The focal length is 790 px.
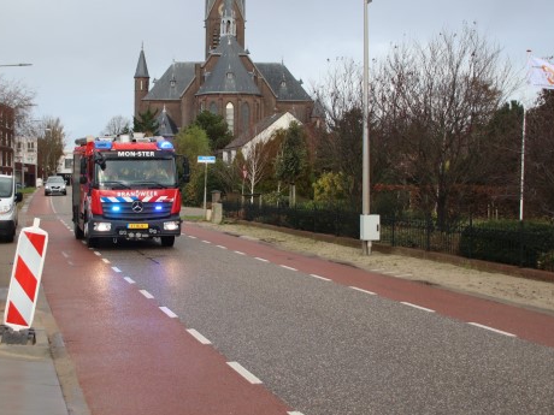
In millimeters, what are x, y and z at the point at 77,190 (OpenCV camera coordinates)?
(-6416, -541, 24876)

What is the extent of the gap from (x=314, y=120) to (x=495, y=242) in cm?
1824

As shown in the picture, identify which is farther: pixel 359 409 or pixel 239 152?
pixel 239 152

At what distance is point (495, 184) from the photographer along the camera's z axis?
29.6 m

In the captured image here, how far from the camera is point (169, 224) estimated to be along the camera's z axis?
21112 millimetres

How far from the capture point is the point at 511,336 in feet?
33.3

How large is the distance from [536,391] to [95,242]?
18158mm

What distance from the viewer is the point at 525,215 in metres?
29.4

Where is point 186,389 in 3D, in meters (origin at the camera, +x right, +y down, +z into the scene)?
(-0.81, 1.62, 6.97)

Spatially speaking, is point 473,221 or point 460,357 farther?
point 473,221

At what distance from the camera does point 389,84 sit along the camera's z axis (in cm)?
2836

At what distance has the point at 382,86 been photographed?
92.7 ft

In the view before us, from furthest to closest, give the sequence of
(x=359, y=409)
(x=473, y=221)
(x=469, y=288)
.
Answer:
(x=473, y=221), (x=469, y=288), (x=359, y=409)

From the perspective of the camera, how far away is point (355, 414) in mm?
6255

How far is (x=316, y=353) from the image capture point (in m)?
8.59

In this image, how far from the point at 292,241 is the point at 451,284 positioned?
454 inches

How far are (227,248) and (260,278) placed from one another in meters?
7.59

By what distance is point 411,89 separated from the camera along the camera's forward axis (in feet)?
81.5

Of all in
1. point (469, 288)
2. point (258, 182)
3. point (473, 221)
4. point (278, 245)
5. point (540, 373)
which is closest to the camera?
point (540, 373)

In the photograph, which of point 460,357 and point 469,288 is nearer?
point 460,357

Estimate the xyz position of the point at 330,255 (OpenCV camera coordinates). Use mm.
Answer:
(1454, 1321, 21818)

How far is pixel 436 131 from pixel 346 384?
16.4 meters

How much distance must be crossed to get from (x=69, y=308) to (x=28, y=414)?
5.85 meters
